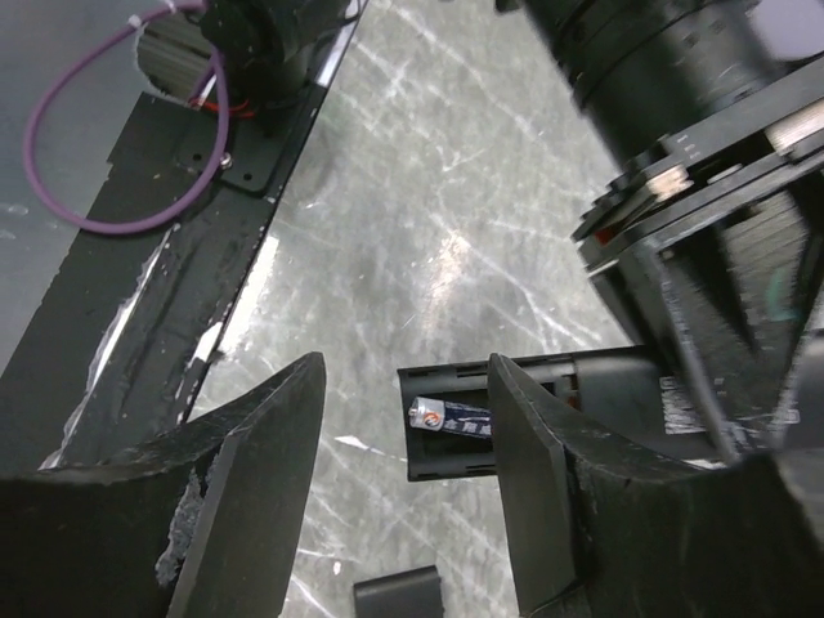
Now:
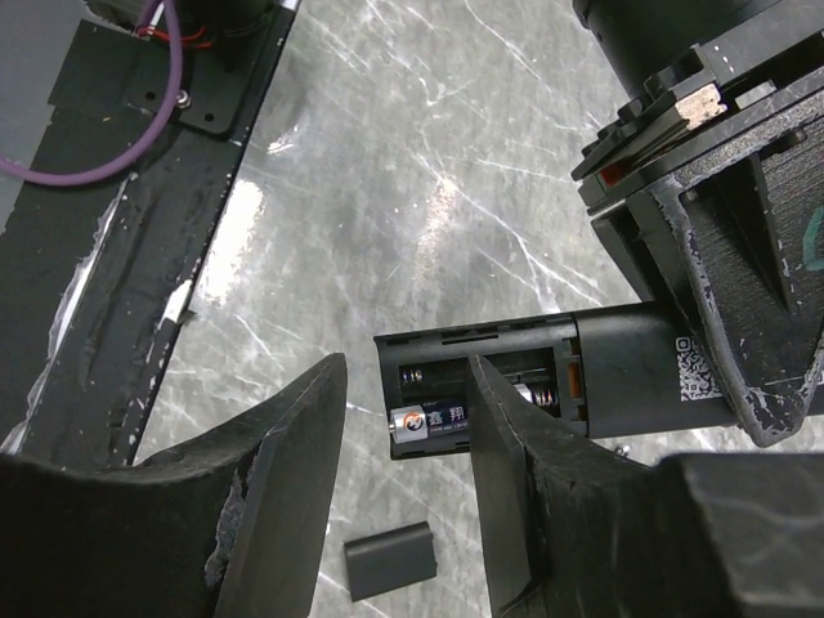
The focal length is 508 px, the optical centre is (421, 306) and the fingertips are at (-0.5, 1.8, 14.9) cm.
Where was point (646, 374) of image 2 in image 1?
[636, 408]
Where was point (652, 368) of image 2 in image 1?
[640, 404]
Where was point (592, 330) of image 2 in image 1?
[589, 368]
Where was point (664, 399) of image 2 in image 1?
[652, 432]
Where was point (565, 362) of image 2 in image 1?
[566, 396]
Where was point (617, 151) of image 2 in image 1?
[607, 217]
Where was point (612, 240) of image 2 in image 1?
[607, 293]
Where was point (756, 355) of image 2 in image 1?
[731, 394]
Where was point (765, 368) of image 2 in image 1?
[739, 405]
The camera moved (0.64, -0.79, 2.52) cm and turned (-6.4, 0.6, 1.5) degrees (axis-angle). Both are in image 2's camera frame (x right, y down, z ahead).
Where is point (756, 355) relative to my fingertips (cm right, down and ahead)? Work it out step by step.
In image 1: (731, 394)
Lens distortion: small
Corrected for the turn = (731, 394) rotated by (6.4, -0.6, -1.5) degrees = (722, 328)
Disparity in x = 722 − 756 = -34 px
Pixels from centre = 722 − 421 = 301 px
Depth = (focal length × move right − pixels from centre × move ahead) / disparity = (508 × 0.64 − 301 × 2.52) / (-34) = (325.12 − 758.52) / (-34) = -433.4 / (-34) = 12.7 cm
Right of the camera = (x − centre x) × depth / focal length = (756 − 421) × 12.7 / 508 = 8.4 cm
Down from the camera = (y − centre y) × depth / focal length = (355 − 306) × 12.7 / 508 = 1.2 cm
Offset = (right, down, depth) − fingertips = (8.4, 1.2, 12.7) − (-0.5, 1.8, 14.9) = (8.9, -0.6, -2.2) cm
Between the fingers? no
